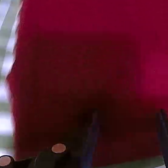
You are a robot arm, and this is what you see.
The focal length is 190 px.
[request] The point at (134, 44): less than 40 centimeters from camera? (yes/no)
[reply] Yes
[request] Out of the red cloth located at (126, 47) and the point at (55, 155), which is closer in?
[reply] The point at (55, 155)
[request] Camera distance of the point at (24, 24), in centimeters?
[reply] 16.9 centimeters
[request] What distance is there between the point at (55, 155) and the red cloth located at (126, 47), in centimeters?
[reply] 12.5 centimeters
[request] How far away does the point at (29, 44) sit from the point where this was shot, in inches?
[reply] 6.3 inches
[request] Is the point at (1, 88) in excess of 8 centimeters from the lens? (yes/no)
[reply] Yes
